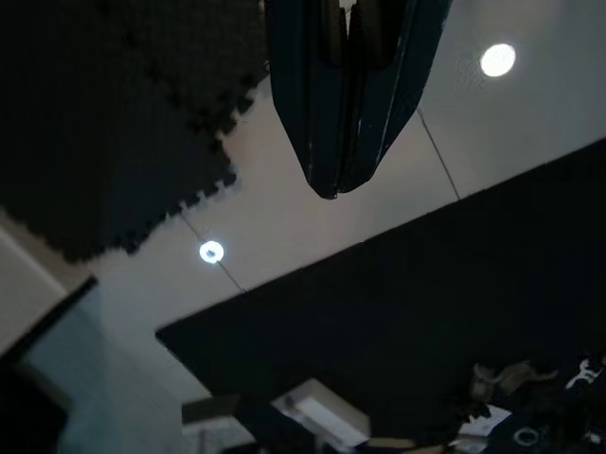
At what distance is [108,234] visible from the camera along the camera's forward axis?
0.88 m

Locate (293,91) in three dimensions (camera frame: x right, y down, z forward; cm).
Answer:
(-0.2, -2.7, 7.4)

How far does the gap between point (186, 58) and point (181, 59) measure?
0.01m

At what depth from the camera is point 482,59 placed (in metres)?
0.63

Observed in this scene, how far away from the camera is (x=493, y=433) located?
102.5cm

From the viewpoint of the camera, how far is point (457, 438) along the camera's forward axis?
3.433 feet

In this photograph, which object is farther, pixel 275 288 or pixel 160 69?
pixel 275 288

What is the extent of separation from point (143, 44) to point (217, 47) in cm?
14.0

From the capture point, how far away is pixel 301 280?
88.0 cm

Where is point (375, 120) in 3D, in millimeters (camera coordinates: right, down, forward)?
(15, -23, 78)

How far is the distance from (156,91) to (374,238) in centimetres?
51.7

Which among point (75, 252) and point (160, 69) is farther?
point (75, 252)

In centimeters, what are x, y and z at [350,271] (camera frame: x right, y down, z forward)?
(11.1, 9.6, 84.8)

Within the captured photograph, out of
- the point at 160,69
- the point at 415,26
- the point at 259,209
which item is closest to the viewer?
the point at 415,26

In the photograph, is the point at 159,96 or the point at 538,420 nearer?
the point at 159,96

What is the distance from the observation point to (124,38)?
25.98 inches

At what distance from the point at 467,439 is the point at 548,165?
787mm

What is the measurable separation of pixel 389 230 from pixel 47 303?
0.81 m

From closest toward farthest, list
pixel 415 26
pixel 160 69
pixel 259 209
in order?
pixel 415 26 < pixel 160 69 < pixel 259 209

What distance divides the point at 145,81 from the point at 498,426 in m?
1.20

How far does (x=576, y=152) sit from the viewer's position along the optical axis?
0.66m

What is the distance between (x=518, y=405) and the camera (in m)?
0.95

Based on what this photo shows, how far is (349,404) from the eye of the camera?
104.8 centimetres
